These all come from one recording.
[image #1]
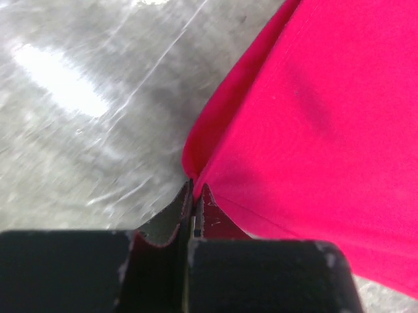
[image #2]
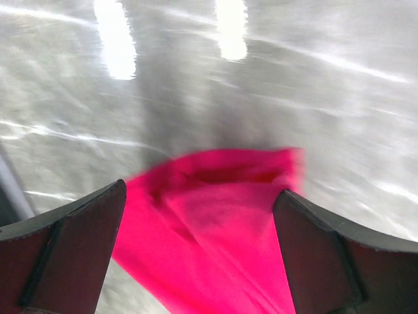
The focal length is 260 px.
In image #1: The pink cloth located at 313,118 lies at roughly 14.9 centimeters from the camera.
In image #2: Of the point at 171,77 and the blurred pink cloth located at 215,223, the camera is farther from the blurred pink cloth located at 215,223.
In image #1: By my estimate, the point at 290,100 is 14.2 centimeters from the camera.
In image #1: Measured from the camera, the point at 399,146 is 17.0 centimeters away.
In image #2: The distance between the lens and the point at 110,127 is 19.2 centimeters.
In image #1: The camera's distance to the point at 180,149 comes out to 14.7 centimeters.
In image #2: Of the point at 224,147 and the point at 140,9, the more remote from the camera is the point at 224,147.
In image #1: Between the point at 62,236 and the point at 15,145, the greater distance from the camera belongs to the point at 15,145.
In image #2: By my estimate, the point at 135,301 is 27.6 centimeters from the camera.
